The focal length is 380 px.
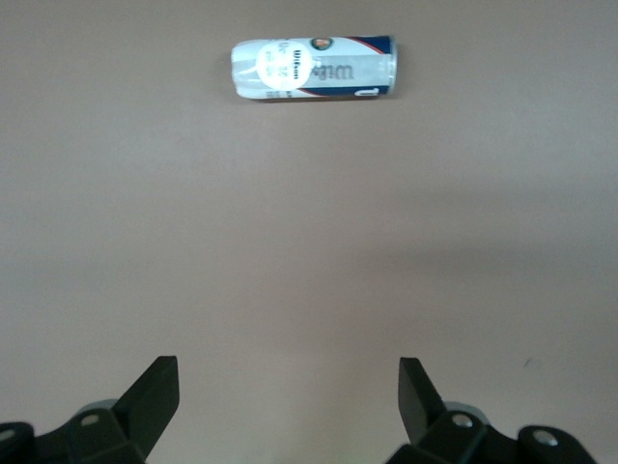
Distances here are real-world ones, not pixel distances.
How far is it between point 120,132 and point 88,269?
230mm

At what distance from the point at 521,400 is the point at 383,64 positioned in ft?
1.905

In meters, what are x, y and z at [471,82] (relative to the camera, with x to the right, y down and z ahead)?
(0.230, -0.221, 0.536)

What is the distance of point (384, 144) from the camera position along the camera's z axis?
0.558 meters

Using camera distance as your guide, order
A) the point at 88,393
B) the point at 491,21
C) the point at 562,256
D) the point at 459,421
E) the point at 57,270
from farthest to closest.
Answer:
the point at 88,393 → the point at 57,270 → the point at 562,256 → the point at 491,21 → the point at 459,421

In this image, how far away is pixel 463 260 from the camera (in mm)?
585

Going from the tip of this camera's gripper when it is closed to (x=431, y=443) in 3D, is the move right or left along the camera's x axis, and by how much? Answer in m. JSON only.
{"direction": "right", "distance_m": 0.040}

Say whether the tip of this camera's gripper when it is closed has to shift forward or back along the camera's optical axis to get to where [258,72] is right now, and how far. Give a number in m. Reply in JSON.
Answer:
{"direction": "forward", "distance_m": 0.315}

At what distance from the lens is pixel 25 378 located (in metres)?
0.655

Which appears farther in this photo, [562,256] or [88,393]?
[88,393]

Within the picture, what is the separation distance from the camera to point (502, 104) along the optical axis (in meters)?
0.540

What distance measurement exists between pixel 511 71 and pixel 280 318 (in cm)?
50.9

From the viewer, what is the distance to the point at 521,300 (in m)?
0.593

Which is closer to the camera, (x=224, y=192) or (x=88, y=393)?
(x=224, y=192)

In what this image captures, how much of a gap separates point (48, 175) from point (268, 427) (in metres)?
0.555

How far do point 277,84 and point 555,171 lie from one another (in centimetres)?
42.7

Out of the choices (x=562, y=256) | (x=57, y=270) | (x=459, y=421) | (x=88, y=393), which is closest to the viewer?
(x=459, y=421)

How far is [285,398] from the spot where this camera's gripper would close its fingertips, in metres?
0.527

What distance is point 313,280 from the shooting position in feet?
1.971

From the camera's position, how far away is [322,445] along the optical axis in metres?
0.657

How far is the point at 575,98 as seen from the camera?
0.535 metres

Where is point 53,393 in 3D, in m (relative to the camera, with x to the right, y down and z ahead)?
(-0.459, 0.280, 0.658)

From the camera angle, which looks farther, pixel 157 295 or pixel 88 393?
pixel 88 393

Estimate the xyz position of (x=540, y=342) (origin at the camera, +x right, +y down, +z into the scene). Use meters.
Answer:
(0.372, 0.173, 0.605)

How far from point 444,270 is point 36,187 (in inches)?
26.04

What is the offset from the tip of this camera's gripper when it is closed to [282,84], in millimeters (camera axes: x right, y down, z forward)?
(-28, -260, 323)

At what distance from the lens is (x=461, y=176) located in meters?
0.561
